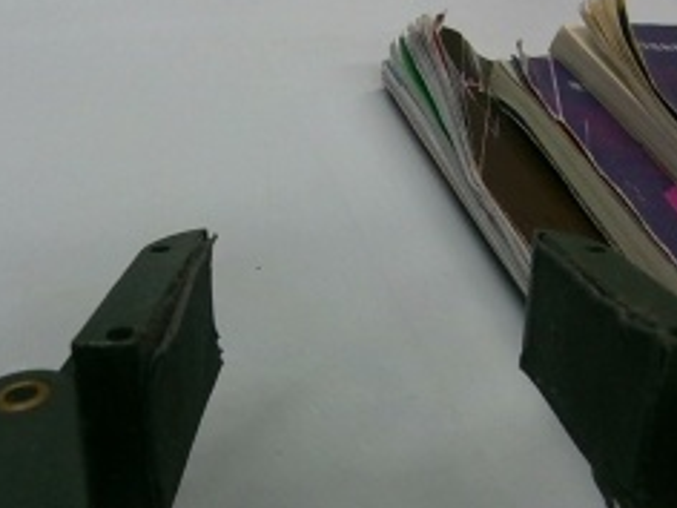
Query: For my depth test, please say which of point 196,492 and point 382,53 is the farther object. Tell me briefly.
Result: Point 382,53 lies farther out.
Query: Give me the range from the camera to point 394,299. In centimeters, please. Tell me briefly.
Result: About 14.8 cm from the camera.
Query: 40 cm: is point 391,18 farther than that from the camera? Answer yes or no.
Result: no
Query: How far is point 595,351 from where the picture was taken? In centimeters, please. Tell me briefly.
Result: Its depth is about 8.1 cm.
